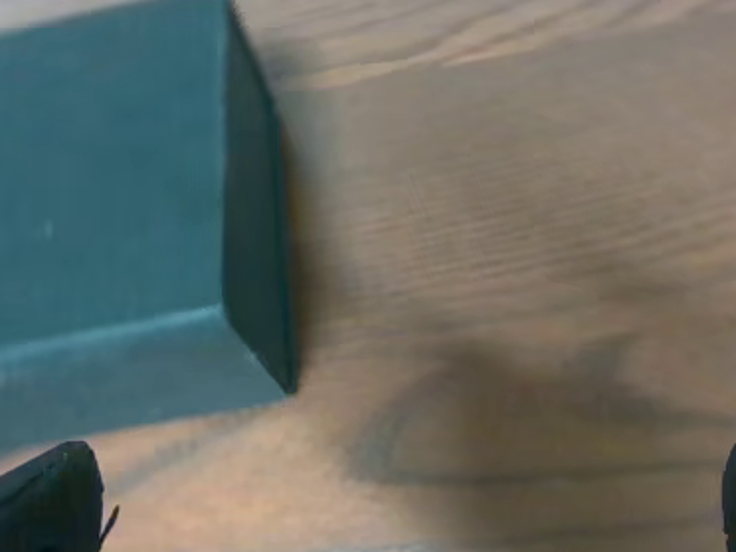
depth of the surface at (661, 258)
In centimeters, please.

Roughly 28.4 cm

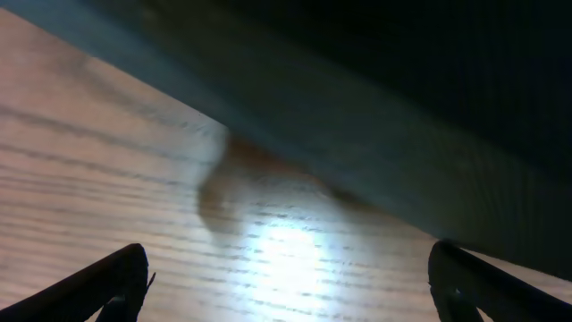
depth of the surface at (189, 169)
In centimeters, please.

Roughly 12.1 cm

